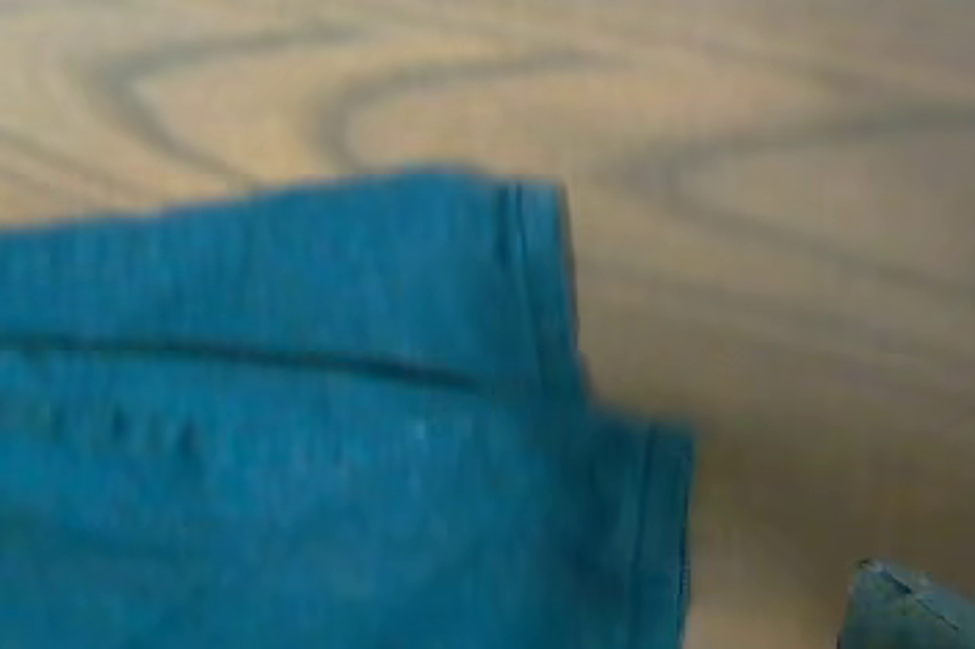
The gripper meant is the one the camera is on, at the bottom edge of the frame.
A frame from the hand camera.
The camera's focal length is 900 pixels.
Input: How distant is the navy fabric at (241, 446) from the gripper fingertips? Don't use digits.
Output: Seventeen centimetres
